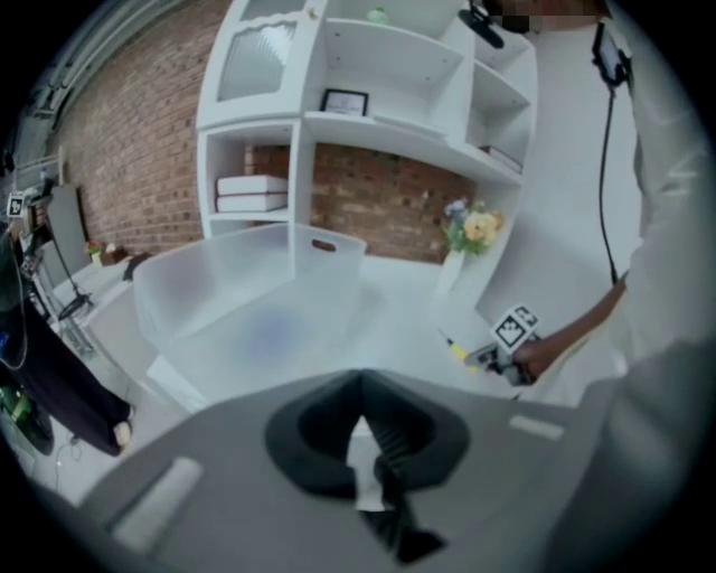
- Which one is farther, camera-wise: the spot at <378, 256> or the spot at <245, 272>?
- the spot at <378, 256>
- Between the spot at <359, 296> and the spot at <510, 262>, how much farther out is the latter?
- about 0.130 metres
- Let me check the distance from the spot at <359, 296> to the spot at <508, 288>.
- about 0.808 metres
